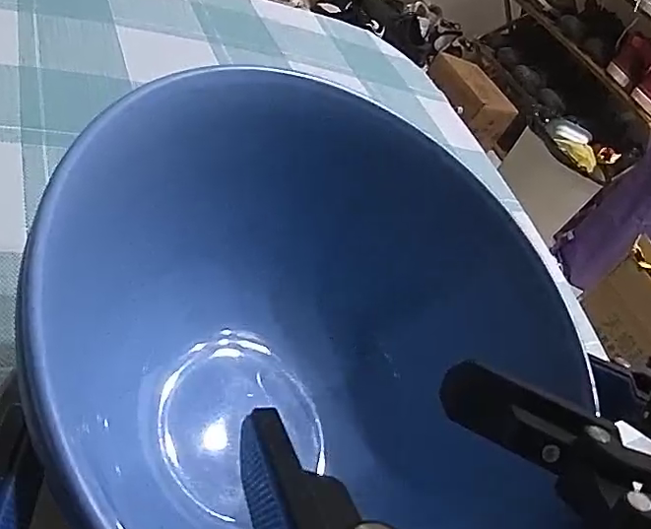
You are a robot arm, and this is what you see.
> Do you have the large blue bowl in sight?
yes
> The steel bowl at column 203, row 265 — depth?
not in view
